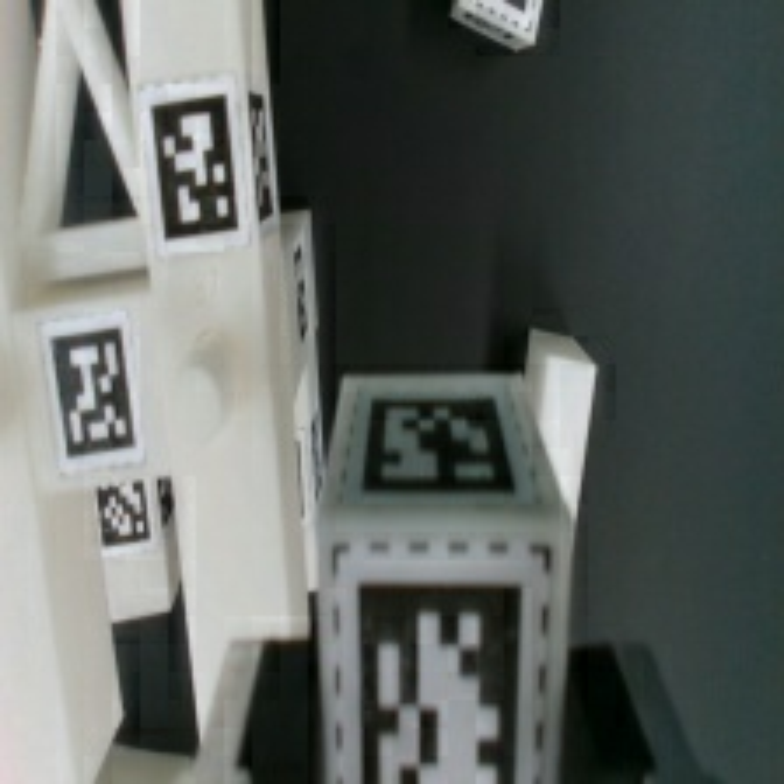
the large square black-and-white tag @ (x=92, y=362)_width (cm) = 2.5
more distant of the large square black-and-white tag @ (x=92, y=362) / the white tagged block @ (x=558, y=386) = white tagged block
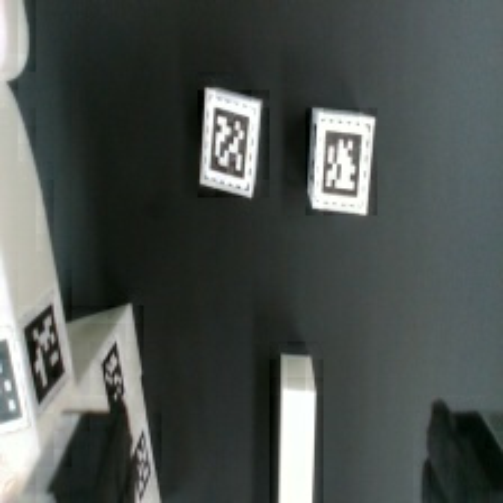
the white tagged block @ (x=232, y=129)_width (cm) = 3.1
